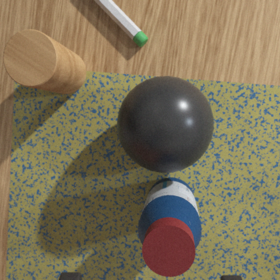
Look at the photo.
1. What distance is the ball at (165, 124) from the camera at? Tell me briefly.
That's 18.0 cm.
2. Is the pencil at (123, 21) or is the cylinder at (43, 63) the farther one from the camera? Tell me briefly.
The pencil is more distant.
3. how far apart the spot at (135, 230) and the pencil at (123, 21)
Tell me briefly.
Looks like 18.4 cm.
